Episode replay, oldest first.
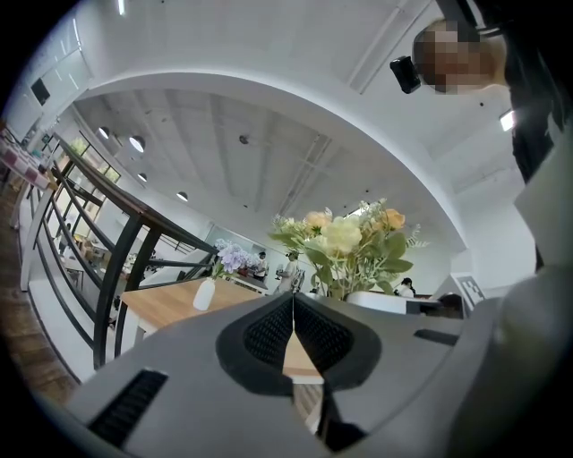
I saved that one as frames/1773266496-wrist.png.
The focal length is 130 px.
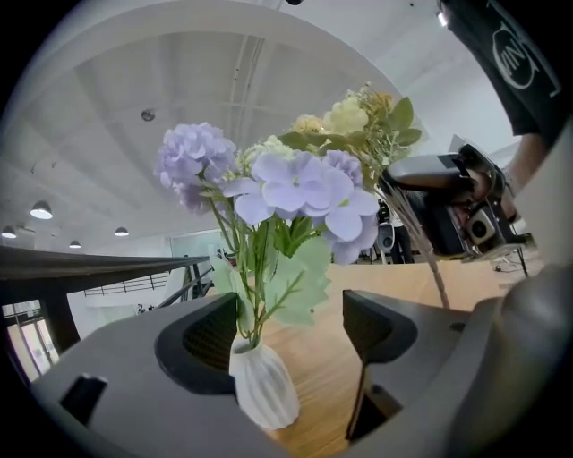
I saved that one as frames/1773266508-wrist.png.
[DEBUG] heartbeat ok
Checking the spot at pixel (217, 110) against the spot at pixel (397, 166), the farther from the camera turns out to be the spot at pixel (217, 110).
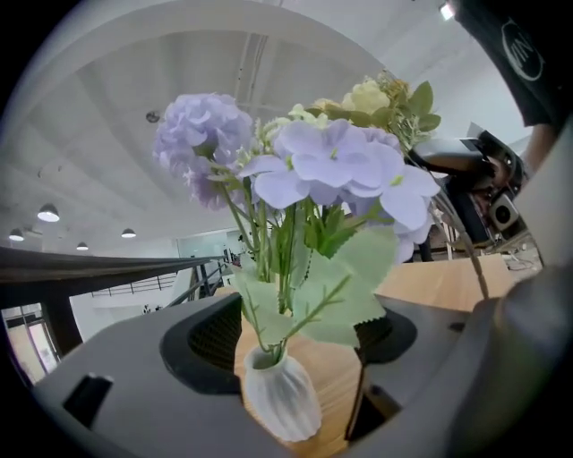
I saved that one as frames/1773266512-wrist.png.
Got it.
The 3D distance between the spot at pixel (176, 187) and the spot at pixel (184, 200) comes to 0.7 m.
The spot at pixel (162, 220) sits 3.9 m from the camera.
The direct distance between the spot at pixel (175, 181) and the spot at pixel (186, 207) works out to 1.2 m.
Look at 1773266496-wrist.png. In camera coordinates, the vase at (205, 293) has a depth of 0.4 m.
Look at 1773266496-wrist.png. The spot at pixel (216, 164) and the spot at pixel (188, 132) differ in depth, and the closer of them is the spot at pixel (188, 132).
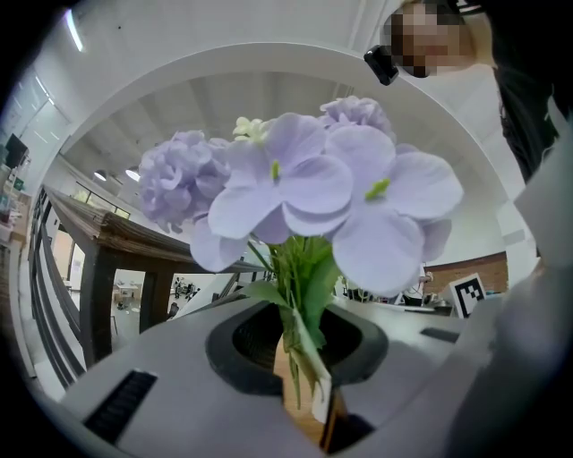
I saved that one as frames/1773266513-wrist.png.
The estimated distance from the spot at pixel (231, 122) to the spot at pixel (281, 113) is 1.1 m.
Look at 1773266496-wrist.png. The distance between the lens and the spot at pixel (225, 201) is 5.7 m.
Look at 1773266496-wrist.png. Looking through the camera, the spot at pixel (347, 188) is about 3.1 m away.
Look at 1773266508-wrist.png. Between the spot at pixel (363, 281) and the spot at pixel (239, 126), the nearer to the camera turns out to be the spot at pixel (363, 281).
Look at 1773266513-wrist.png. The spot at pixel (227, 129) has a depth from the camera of 2.4 m.
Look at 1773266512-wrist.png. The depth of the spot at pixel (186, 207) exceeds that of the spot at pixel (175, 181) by 1.0 m.
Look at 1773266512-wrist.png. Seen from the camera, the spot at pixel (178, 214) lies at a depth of 4.1 m.
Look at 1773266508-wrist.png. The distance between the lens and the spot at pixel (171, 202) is 3.7 m.
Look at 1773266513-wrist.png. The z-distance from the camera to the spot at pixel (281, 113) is 2.0 m.
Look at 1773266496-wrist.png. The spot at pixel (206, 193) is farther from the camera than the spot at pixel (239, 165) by 1.7 m.
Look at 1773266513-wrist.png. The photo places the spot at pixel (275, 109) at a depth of 1.9 m.
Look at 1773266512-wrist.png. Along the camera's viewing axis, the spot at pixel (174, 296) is 2.7 m out.
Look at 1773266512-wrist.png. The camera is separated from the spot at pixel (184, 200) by 4.0 m.
